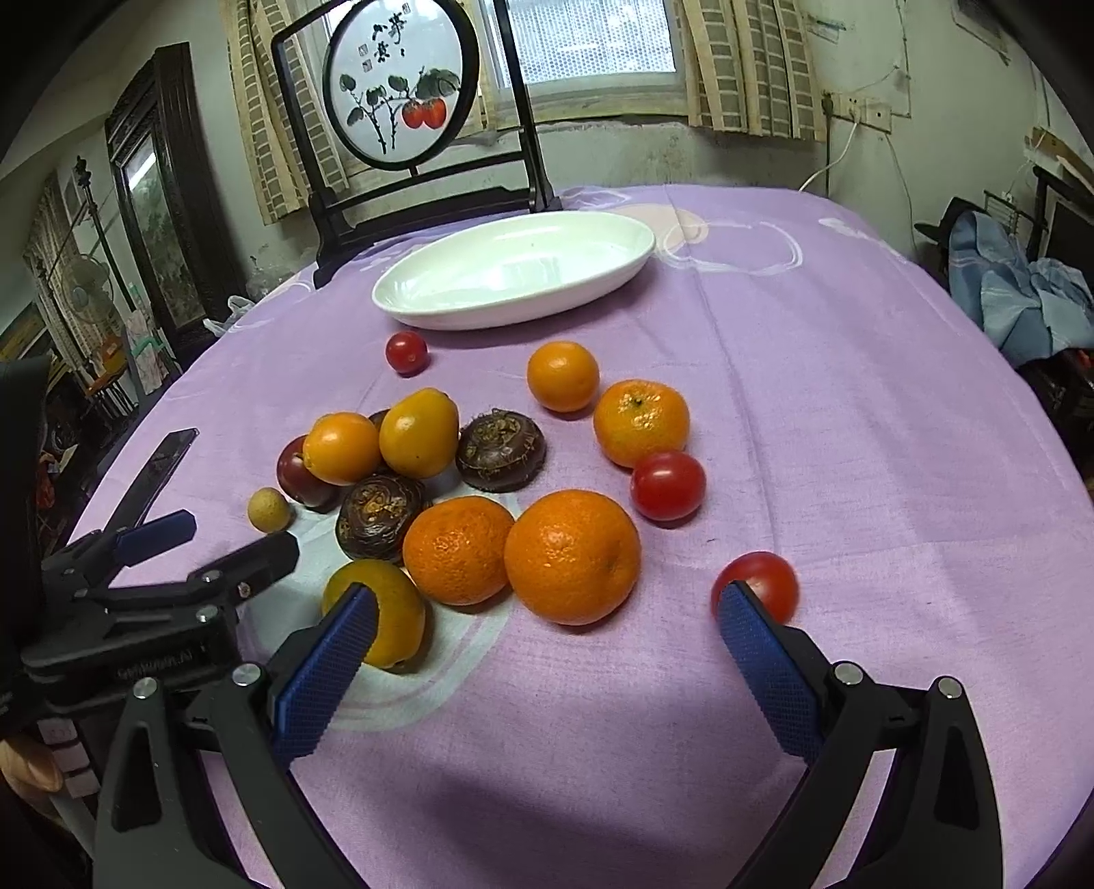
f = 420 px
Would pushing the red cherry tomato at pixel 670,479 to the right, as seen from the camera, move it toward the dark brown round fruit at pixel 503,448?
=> no
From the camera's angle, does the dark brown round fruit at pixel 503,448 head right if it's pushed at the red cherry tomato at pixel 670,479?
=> yes
